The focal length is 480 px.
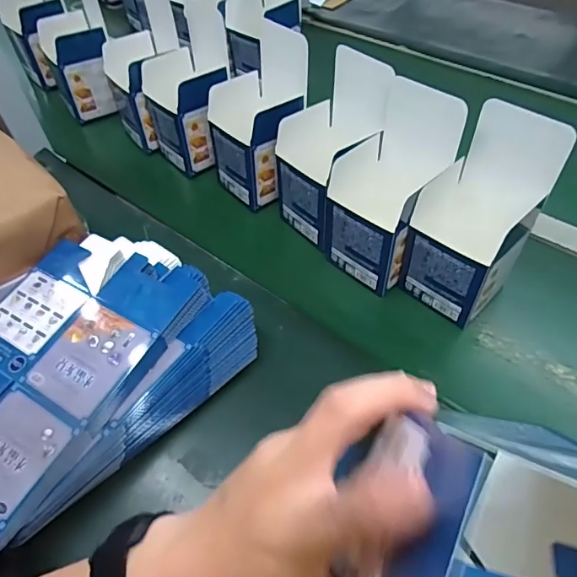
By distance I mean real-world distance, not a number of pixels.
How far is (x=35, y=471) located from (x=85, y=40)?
1.870 feet

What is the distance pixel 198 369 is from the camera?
41.1 cm

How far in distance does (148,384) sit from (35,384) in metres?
0.088

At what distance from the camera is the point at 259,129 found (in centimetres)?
51.0

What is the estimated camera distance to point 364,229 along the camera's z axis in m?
0.458

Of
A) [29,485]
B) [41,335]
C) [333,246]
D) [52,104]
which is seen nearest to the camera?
[29,485]

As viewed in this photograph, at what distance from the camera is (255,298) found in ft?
1.620

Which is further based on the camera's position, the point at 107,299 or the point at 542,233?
the point at 542,233

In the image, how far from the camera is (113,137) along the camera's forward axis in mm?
741

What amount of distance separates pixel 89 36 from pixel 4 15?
0.663ft

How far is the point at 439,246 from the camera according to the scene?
1.409 ft

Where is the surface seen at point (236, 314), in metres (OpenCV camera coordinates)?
(-0.047, 0.023, 0.431)

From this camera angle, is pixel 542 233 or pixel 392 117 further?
pixel 542 233

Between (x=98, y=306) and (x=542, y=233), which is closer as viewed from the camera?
(x=98, y=306)

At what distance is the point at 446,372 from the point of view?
0.520 m

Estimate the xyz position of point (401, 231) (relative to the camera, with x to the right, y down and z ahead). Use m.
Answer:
(0.105, -0.053, 0.445)

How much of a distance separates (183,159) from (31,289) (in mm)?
269

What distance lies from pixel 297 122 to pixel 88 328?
29.3 centimetres

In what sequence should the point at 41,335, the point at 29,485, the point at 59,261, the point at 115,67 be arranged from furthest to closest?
the point at 115,67 → the point at 59,261 → the point at 41,335 → the point at 29,485

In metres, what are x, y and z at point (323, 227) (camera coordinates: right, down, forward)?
(0.038, -0.066, 0.512)

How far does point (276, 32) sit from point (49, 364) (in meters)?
0.403

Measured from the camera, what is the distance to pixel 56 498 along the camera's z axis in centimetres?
34.9

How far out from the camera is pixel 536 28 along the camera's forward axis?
2.629 feet
